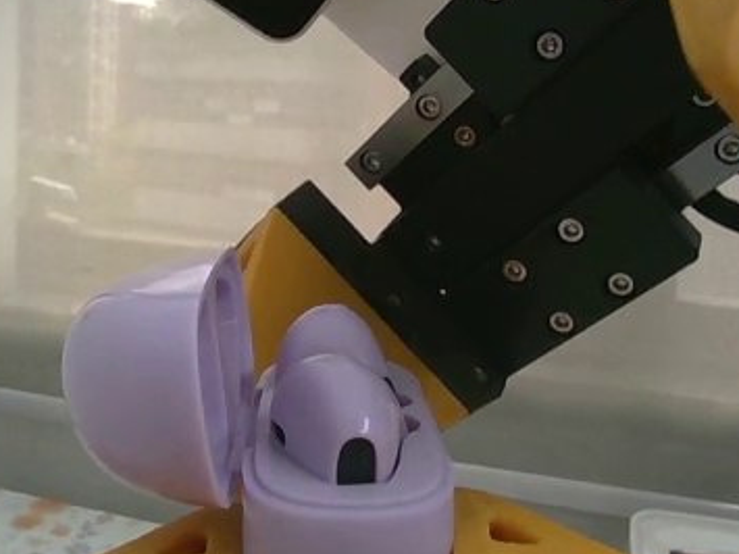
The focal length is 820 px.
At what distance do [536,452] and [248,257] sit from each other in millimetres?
701

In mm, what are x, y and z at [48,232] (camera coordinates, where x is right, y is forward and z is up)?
(-354, 884, 49)

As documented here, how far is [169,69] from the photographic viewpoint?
2.710ft

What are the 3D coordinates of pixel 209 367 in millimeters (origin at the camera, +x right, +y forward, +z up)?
(-15, 79, -9)

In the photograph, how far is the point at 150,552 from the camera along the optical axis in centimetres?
7.8

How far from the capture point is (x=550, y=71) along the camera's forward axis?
0.154m

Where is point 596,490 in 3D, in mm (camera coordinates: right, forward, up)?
(214, 796, -202)

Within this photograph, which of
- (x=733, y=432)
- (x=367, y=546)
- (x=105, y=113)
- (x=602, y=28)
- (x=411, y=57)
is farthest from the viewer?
(x=105, y=113)

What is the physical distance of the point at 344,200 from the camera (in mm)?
813

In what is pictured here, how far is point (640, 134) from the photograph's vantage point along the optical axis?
0.154m

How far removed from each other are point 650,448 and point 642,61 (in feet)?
2.320

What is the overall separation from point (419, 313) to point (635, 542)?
544mm

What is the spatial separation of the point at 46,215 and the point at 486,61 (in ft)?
2.678

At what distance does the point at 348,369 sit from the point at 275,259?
0.079 m

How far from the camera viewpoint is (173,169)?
845 millimetres

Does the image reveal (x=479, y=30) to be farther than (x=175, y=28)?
No

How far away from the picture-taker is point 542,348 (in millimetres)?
177

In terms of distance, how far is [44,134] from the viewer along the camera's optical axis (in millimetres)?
863

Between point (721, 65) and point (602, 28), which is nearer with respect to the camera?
point (721, 65)

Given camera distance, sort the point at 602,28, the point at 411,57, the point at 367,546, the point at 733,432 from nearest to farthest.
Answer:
the point at 367,546, the point at 602,28, the point at 411,57, the point at 733,432

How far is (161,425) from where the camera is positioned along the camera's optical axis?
0.243 ft

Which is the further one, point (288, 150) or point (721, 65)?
point (288, 150)

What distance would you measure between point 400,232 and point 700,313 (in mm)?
656
